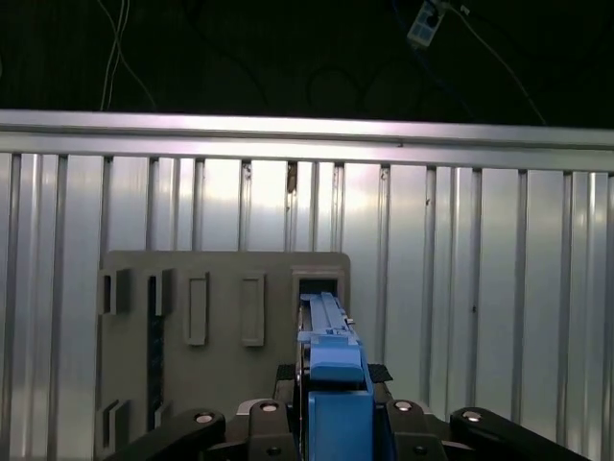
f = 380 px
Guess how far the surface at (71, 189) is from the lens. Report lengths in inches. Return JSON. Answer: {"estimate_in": 12.9}
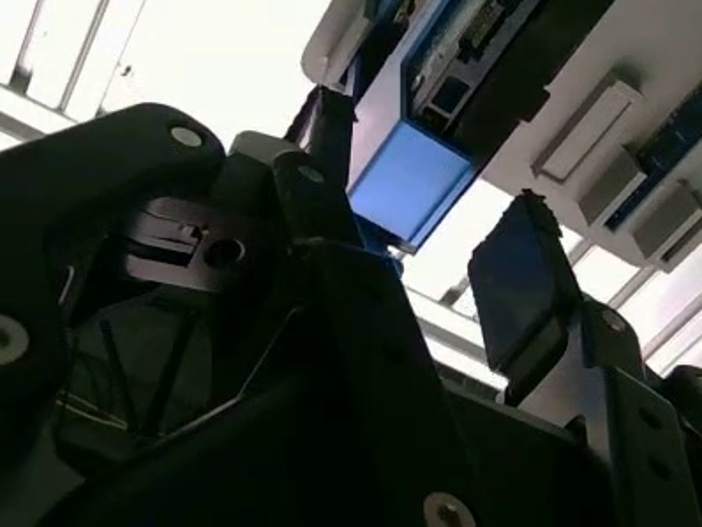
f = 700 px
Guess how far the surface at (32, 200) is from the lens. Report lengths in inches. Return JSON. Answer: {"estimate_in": 3.1}
